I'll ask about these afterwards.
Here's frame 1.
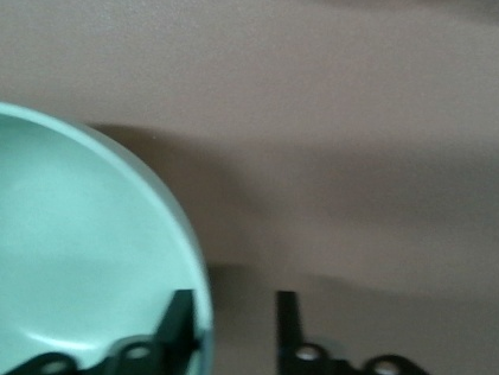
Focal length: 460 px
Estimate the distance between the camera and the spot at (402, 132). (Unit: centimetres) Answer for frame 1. 16.8 cm
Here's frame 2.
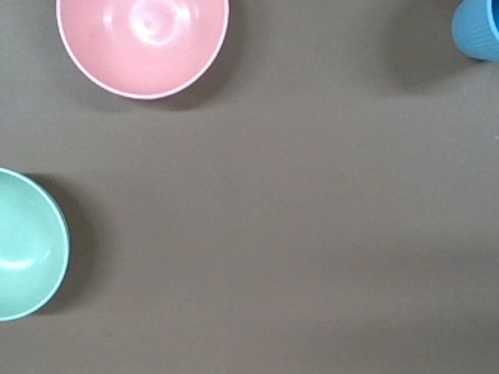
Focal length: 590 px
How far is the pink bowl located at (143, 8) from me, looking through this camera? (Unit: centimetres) 50.7 cm
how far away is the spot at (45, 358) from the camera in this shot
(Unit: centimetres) 54.8 cm
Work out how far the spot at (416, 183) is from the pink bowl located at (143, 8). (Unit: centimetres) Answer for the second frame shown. 28.4 cm
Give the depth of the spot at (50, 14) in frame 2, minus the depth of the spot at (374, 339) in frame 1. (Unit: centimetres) 32.8 cm
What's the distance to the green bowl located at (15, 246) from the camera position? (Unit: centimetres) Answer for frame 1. 18.4 cm
